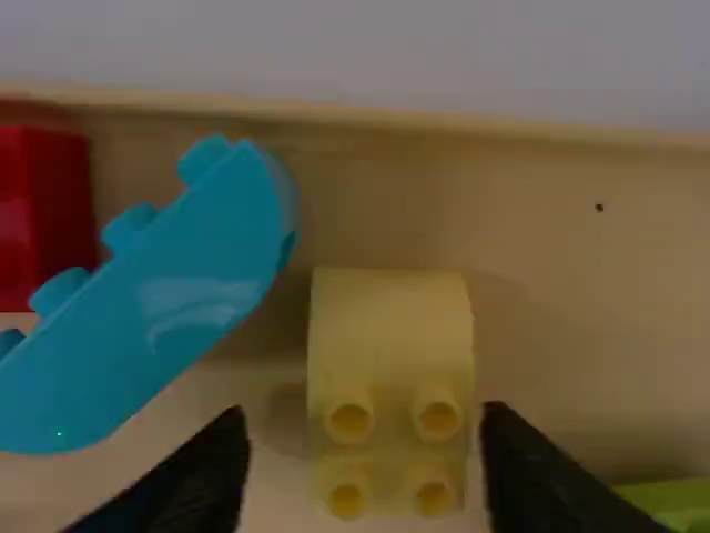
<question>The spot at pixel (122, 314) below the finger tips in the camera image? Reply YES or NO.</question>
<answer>NO.</answer>
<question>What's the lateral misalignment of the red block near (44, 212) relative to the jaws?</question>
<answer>Approximately 5.7 centimetres left.</answer>
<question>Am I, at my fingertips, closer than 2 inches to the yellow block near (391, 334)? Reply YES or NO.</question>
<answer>YES.</answer>
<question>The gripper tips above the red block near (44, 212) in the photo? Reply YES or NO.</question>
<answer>NO.</answer>
